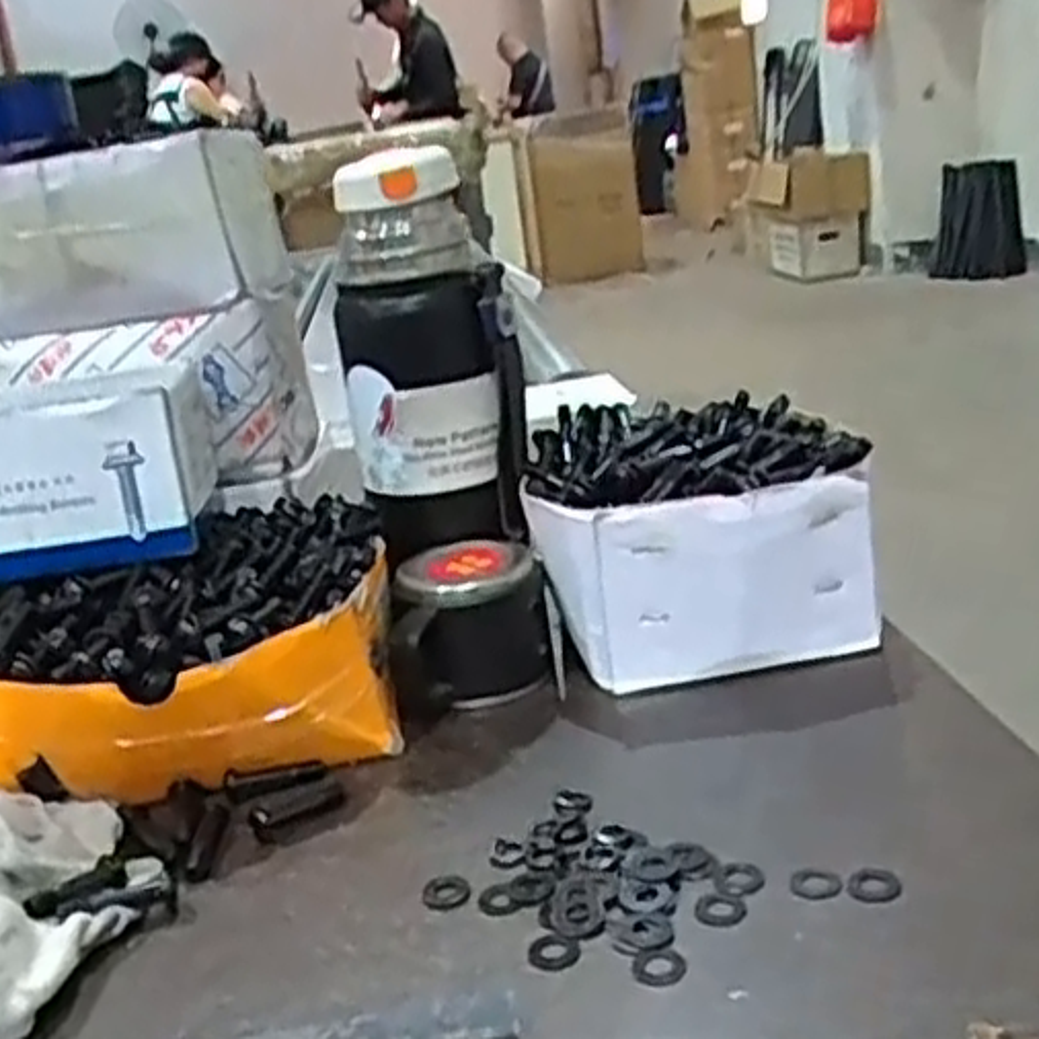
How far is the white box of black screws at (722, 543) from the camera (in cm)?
59.0
